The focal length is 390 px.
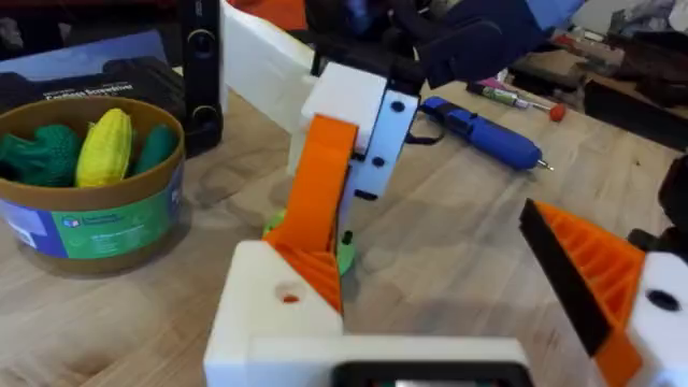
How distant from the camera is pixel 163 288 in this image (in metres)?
0.322

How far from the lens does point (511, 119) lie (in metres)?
0.736

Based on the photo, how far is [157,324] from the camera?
29.7 cm

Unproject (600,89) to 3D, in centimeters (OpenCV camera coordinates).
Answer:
(105.5, -43.8, 159.0)

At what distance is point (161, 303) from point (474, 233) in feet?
1.084

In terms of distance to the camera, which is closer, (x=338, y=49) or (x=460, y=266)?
(x=338, y=49)

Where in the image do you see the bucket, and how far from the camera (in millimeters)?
[92,204], 266 millimeters

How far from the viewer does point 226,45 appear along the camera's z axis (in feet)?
0.909

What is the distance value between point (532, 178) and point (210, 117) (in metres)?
0.465

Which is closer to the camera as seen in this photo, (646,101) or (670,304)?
(670,304)

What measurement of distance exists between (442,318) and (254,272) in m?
0.280

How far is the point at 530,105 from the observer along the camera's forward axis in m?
0.798

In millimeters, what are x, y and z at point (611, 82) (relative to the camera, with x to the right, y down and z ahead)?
(1077, -459, 1558)

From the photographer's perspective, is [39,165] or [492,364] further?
[39,165]

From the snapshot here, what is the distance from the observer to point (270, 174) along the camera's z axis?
0.470 m

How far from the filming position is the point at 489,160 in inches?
23.47

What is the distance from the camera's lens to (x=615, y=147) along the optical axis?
0.721 m

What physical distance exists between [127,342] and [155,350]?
0.022m
